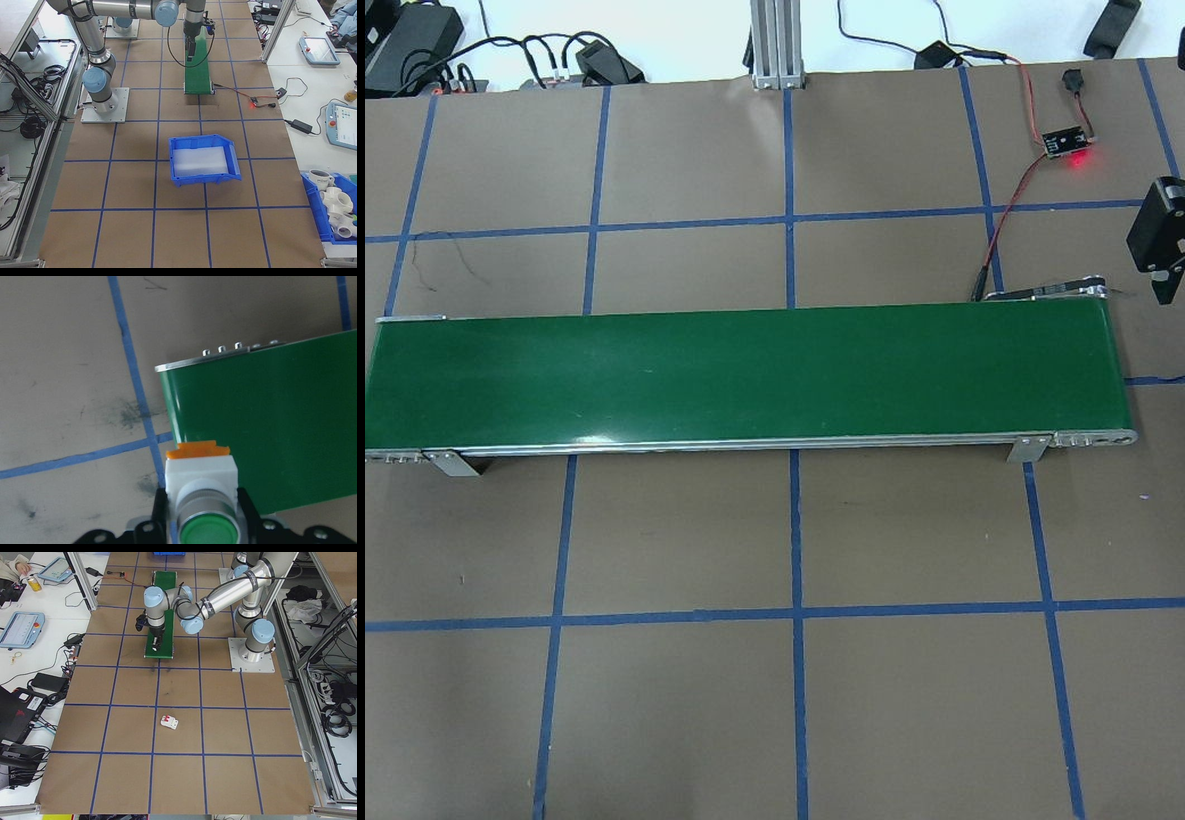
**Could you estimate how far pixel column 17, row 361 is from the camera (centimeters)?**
28.6 cm

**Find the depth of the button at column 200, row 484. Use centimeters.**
12.4 cm

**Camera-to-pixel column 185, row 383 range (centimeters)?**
22.2 cm

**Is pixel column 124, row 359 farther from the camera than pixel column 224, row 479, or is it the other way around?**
Pixel column 124, row 359

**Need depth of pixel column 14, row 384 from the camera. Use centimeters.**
28.9 cm

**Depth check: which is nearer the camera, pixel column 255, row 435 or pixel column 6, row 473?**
Pixel column 255, row 435

